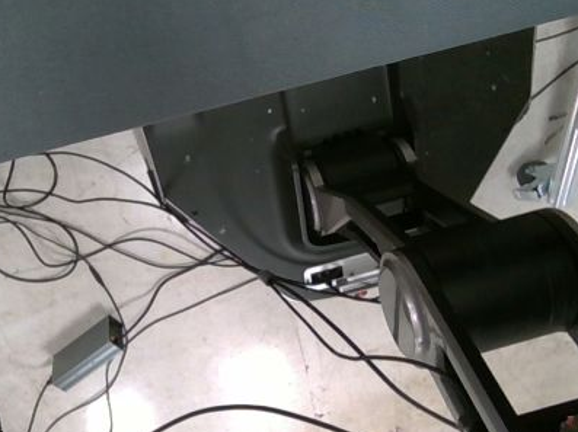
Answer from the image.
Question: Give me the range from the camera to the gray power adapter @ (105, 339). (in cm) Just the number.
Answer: 147.2

